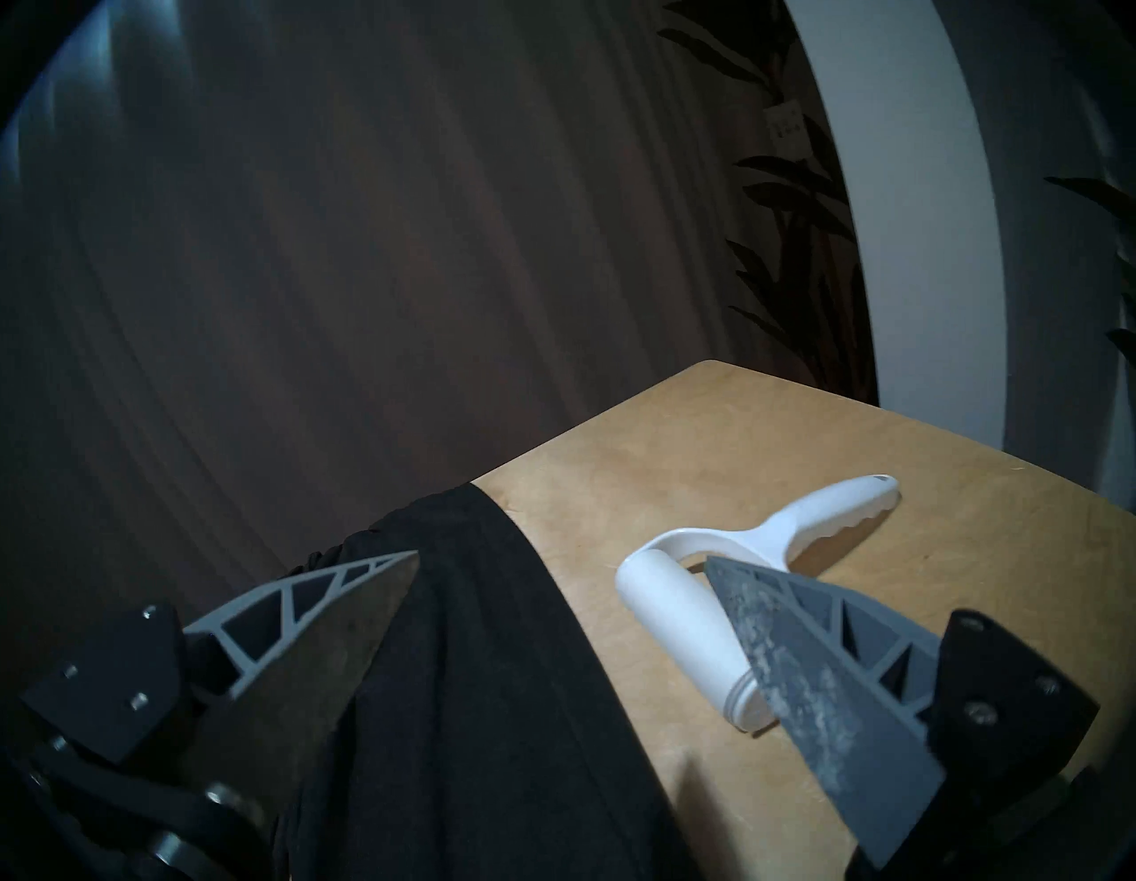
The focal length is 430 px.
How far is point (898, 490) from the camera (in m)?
0.271
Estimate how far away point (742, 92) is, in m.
1.025
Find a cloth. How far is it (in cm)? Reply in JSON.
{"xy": [483, 754], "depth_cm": 22.0}
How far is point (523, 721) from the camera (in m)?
0.229
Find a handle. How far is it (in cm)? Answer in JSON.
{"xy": [846, 503], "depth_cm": 24.0}
